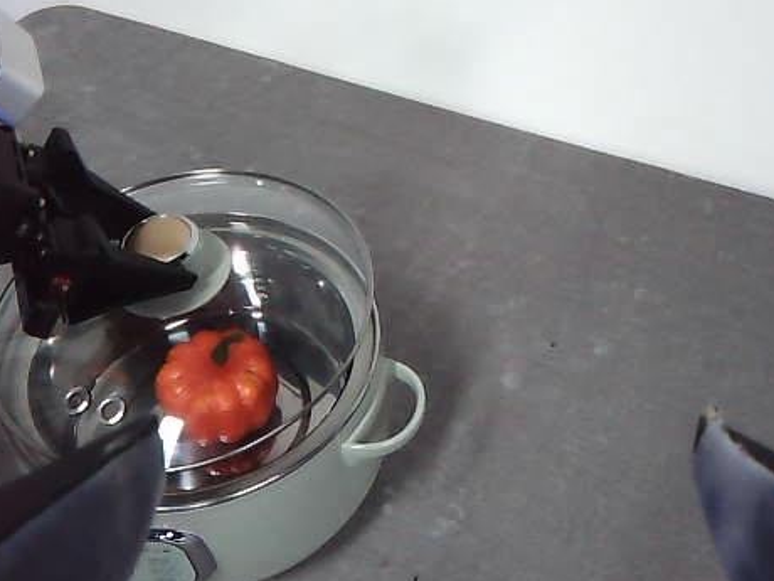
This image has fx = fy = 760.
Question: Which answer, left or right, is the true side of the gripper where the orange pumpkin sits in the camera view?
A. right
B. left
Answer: B.

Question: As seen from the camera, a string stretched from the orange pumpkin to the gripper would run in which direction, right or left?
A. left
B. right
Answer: B.

